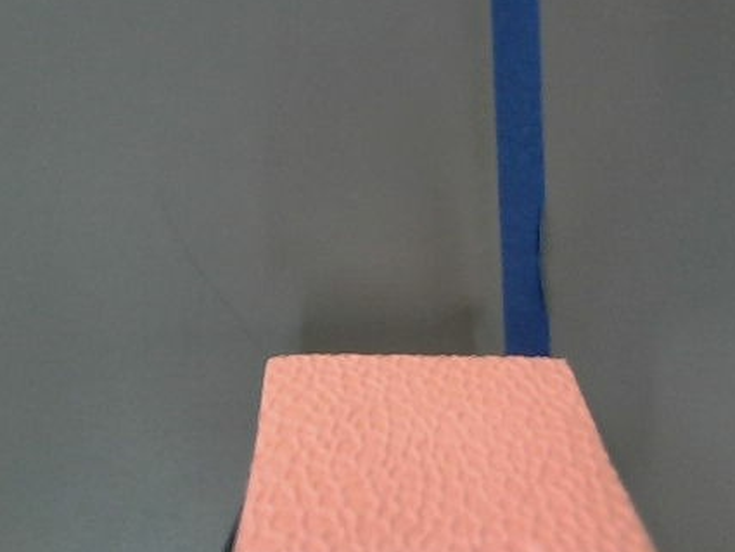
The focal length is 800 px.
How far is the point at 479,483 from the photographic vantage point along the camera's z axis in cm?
12.1

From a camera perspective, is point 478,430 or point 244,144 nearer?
point 478,430

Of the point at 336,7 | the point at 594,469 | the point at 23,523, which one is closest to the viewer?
the point at 594,469

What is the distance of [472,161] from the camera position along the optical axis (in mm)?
169

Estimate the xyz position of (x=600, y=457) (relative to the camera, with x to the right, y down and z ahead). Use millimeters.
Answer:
(37, 29, 129)

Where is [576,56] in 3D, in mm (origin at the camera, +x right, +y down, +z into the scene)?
(43, -45, 165)

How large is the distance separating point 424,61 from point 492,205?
33 mm

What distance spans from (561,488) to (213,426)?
3.41 inches

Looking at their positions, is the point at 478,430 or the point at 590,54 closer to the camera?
the point at 478,430

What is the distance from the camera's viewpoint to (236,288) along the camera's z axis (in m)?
0.175

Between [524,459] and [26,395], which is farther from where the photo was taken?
[26,395]

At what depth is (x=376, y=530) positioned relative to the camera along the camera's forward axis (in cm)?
11.3

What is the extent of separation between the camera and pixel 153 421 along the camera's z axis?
0.181 meters

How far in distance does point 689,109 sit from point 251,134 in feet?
0.301

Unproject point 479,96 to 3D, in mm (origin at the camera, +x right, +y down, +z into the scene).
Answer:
(23, -38, 166)

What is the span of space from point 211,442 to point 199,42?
87mm

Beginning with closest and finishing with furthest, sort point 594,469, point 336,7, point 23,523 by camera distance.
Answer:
point 594,469
point 336,7
point 23,523

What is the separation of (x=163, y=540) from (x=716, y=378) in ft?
0.426

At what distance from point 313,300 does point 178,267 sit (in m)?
0.030

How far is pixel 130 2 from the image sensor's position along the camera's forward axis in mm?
162

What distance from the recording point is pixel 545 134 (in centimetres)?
16.8

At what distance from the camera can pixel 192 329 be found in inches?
6.94

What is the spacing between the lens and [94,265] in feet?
0.569
